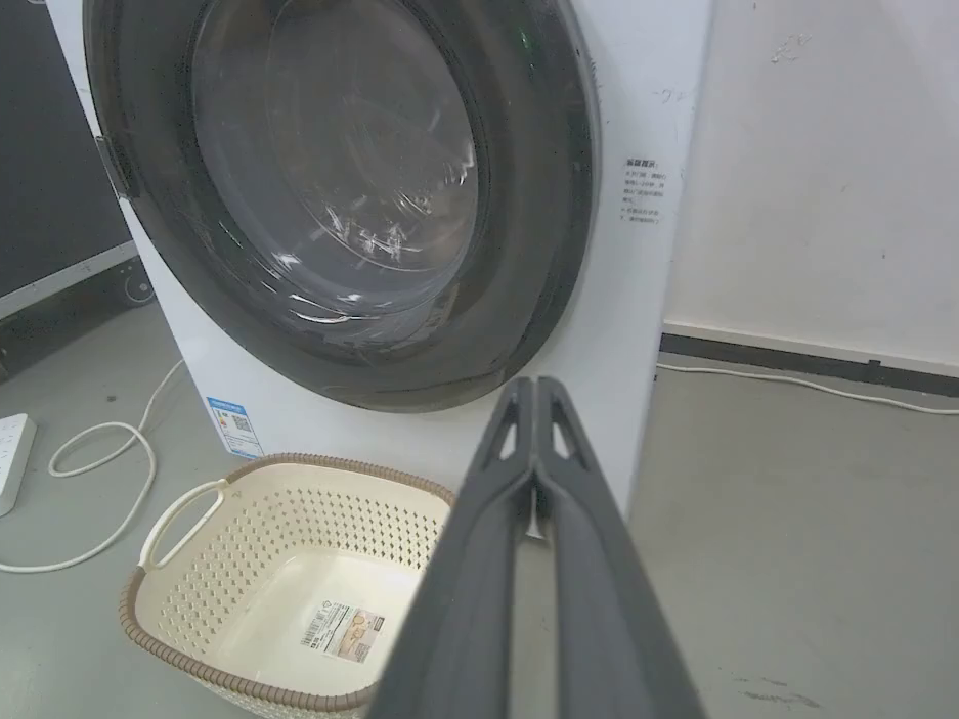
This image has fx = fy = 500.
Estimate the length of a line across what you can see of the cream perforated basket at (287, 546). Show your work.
True span ≈ 25.0 cm
Edge pixels: (225, 698), (325, 457)
Apparent span = √((325 - 225)² + (698 - 457)²) = 261 px
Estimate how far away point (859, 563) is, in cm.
63.7
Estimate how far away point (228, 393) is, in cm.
68.0
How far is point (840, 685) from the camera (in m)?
0.517
